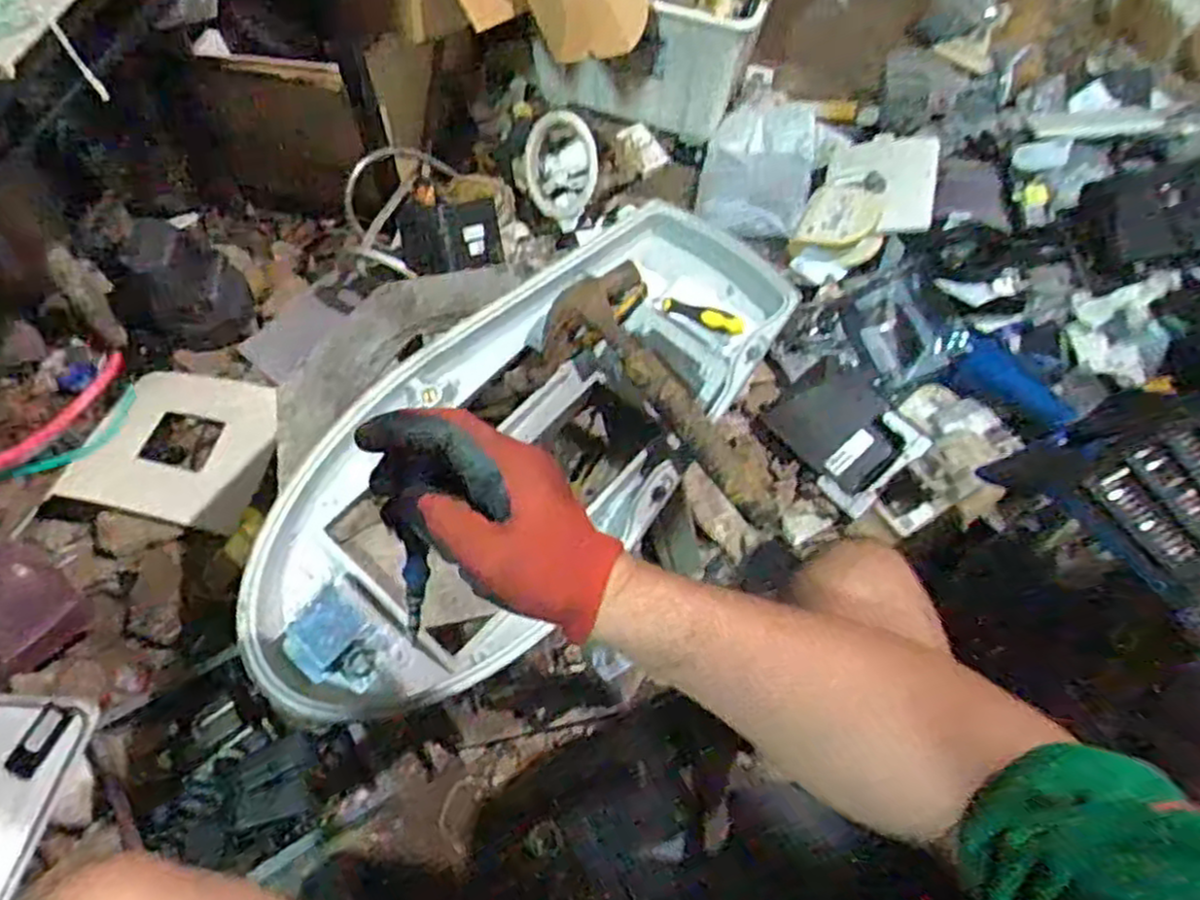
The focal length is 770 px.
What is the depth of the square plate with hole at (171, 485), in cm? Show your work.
Opposite edges: (63, 470), (244, 511)
Physical size ≈ 27.4 cm
Size in pixels = sqrt((244 - 63)^2 + (511 - 470)^2) = 186 px
Distance = focal length * physical size / size in pixels = 770 * 27.4 / 186 = 113.4 cm
